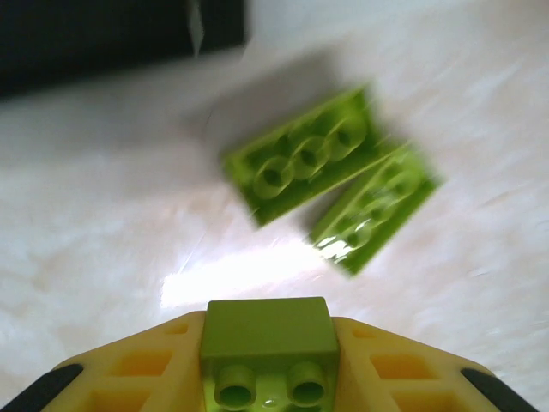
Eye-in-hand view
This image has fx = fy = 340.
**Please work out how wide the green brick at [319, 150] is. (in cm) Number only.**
3.2

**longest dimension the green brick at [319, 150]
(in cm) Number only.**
6.0

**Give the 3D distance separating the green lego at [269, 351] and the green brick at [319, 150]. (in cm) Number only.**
8.5

